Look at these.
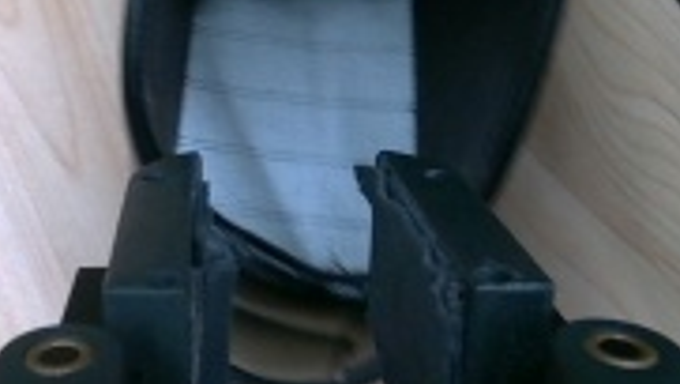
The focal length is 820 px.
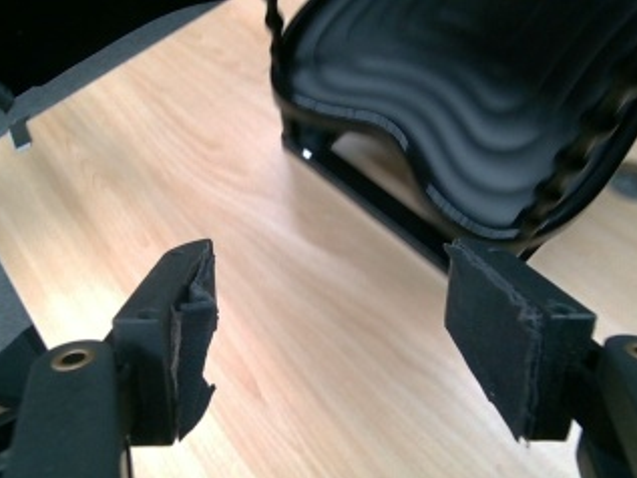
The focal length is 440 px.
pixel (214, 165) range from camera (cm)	47
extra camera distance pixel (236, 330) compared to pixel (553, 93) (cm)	6
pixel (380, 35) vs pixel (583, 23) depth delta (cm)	6
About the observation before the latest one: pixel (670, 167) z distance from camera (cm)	24
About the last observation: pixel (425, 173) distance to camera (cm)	32
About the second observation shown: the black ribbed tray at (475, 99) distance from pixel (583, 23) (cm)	8
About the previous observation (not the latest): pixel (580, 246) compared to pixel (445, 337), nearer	pixel (445, 337)
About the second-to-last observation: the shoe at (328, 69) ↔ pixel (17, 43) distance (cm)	9
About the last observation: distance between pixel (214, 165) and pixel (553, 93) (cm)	32
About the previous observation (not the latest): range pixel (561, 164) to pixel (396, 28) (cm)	6
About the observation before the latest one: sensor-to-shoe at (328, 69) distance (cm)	21
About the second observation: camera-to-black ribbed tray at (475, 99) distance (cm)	34
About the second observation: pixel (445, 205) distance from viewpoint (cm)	31
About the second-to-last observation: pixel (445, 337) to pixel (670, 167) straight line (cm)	19
